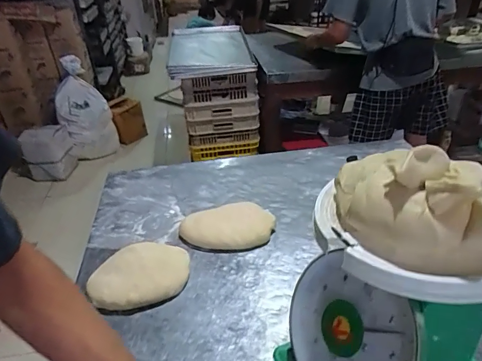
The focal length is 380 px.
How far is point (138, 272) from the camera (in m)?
0.700
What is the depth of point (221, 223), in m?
0.801
